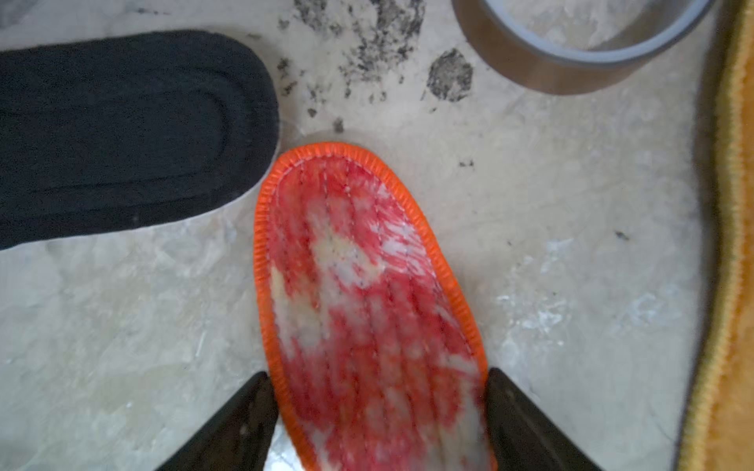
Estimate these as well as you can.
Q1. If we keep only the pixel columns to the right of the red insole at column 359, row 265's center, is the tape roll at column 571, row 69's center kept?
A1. yes

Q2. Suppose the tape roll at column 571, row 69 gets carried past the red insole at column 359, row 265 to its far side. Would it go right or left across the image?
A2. left

